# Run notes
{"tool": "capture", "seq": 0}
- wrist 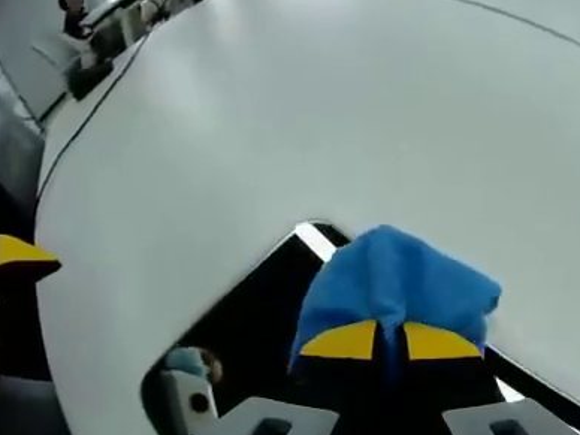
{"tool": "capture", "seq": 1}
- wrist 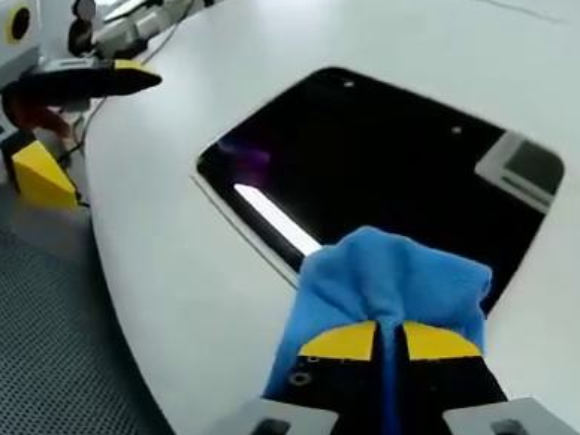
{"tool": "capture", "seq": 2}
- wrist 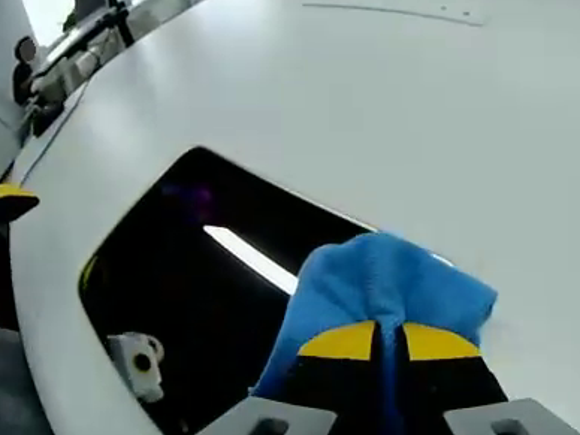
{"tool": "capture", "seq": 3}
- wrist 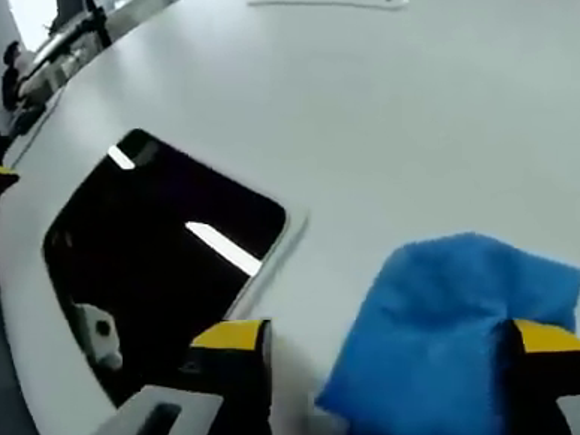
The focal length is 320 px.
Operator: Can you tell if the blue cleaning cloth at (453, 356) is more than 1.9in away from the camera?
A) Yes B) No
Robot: A
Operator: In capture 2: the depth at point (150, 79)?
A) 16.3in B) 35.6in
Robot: A
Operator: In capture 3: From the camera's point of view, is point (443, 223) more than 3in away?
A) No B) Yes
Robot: B
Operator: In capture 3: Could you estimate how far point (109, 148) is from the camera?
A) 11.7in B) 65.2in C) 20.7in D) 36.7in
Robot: A
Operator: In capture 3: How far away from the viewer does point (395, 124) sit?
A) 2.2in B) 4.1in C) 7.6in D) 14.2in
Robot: C
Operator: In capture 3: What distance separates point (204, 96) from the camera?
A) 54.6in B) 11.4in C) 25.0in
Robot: B
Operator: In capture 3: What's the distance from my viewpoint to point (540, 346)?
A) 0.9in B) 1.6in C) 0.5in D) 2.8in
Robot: D
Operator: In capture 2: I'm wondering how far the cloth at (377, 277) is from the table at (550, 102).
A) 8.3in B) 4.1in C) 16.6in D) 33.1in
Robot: A
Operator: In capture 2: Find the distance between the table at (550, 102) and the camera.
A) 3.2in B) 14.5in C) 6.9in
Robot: C
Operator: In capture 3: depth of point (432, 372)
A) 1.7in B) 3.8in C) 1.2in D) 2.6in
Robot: B
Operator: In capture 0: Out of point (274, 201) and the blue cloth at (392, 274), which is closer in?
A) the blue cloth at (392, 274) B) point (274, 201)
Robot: A
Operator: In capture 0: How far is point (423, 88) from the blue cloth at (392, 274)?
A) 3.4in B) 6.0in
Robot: B
